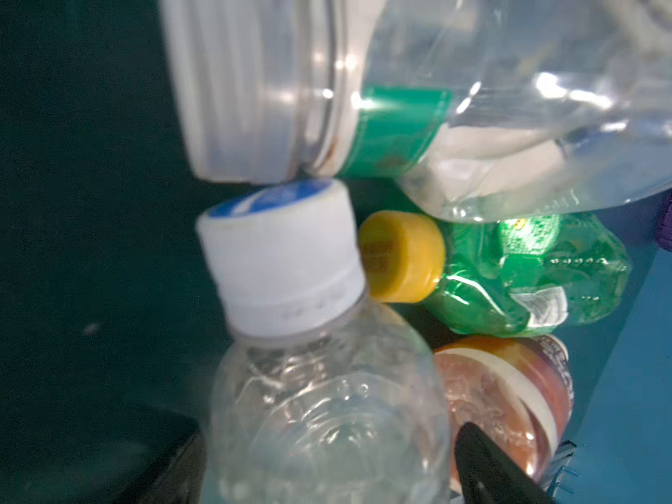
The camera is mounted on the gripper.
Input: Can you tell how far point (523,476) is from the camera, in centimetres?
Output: The z-distance from the camera to point (523,476) is 6.6 centimetres.
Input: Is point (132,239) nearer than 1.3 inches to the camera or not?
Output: nope
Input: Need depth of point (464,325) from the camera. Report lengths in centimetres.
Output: The camera sees point (464,325) at a depth of 10.9 centimetres.
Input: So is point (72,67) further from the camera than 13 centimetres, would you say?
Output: nope
